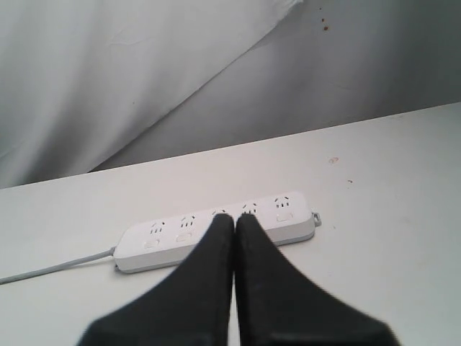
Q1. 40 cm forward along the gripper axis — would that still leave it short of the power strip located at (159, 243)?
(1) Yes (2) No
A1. 2

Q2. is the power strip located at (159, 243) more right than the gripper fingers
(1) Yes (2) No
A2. 2

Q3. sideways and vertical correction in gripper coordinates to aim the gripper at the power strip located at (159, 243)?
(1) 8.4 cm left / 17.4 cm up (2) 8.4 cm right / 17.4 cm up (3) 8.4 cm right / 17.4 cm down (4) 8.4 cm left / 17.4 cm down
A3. 4

